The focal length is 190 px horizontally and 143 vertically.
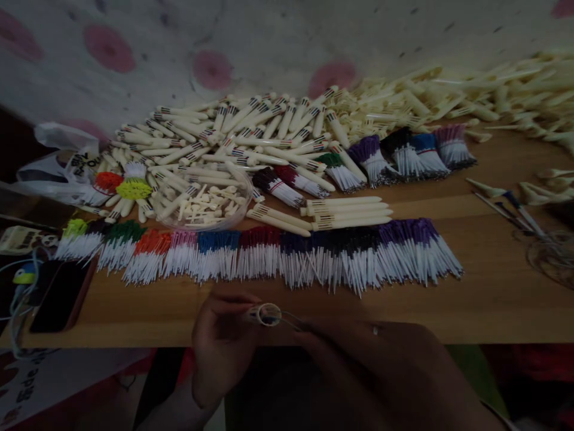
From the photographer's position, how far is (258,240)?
0.31m

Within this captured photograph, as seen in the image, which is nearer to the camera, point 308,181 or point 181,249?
point 181,249

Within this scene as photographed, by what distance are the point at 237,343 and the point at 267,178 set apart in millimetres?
297

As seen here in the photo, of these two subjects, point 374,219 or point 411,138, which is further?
point 411,138

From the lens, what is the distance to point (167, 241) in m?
0.31

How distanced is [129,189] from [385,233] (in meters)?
0.45

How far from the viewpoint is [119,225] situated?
12.97 inches

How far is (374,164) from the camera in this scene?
1.179 feet

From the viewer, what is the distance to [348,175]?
352 mm

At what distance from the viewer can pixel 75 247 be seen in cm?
30.5

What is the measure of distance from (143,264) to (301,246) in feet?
0.91

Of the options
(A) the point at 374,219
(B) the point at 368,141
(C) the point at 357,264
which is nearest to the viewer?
(C) the point at 357,264

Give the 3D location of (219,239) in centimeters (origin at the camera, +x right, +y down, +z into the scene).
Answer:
(-11.8, 5.7, 31.3)

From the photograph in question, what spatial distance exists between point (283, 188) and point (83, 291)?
433mm

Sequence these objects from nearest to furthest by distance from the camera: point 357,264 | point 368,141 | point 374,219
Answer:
point 357,264 → point 374,219 → point 368,141

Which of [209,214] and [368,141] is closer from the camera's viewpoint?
[209,214]

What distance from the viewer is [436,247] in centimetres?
31.0

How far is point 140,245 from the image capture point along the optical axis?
0.30 meters

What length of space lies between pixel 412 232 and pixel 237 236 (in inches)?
10.16

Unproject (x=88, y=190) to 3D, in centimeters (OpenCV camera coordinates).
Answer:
(-45.5, -7.8, 35.0)

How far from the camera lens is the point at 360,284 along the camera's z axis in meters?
0.28

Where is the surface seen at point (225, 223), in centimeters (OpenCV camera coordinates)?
(-10.5, 1.8, 30.9)

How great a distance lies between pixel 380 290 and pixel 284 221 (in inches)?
6.99
